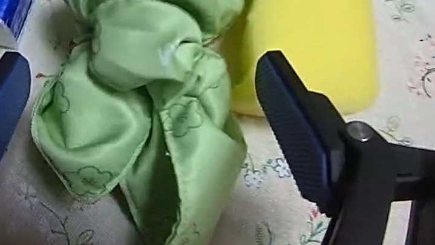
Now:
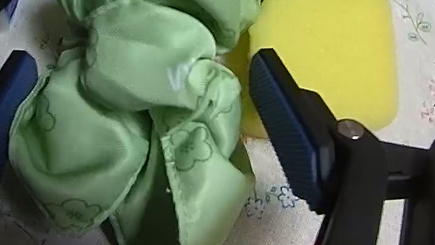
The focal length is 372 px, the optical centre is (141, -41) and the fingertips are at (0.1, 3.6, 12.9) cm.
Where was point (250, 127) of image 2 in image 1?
[244, 108]
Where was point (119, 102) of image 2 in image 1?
[122, 80]
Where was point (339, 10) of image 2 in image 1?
out of view
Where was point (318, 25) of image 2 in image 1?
[299, 13]
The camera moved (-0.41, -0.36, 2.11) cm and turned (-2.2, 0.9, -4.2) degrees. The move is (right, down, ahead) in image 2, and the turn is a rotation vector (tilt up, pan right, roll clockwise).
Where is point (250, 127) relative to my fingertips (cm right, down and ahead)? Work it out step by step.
In image 1: (244, 108)
Lens distortion: too large to triangulate
Estimated depth: about 11.7 cm
Right of the camera: about 3.8 cm
Down from the camera: about 5.9 cm
From the fingertips = (right, down, depth) - fingertips = (3.8, 5.9, 11.7) - (0.1, 3.6, 12.9) = (3.7, 2.3, -1.2) cm
Would the fingertips close on that exact spot? no
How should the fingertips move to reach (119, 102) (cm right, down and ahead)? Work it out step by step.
In image 1: (122, 80)
Lens distortion: small
With the camera's turn undone = (122, 80) rotated by (2.2, -0.9, 4.2) degrees = (108, 63)
Parallax in y = 63 - 102 = -39 px
Pixels from centre = 63 - (-41) = 104 px
Depth = (focal length * move down - pixels from centre * move ahead) / parallax = (372 * (-0.36) - 104 * 2.11) / (-39) = (-133.92 - 219.44) / (-39) = -353.36 / (-39) = 9.1 cm
Right of the camera = (x - centre x) * depth / focal length = (119 - 141) * 9.1 / 372 = -0.5 cm
Down from the camera = (y - centre y) * depth / focal length = (102 - (-41)) * 9.1 / 372 = 3.5 cm
From the fingertips = (right, down, depth) - fingertips = (-0.5, 3.5, 9.1) - (0.1, 3.6, 12.9) = (-0.6, -0.1, -3.8) cm
Would the fingertips close on that exact spot? maybe
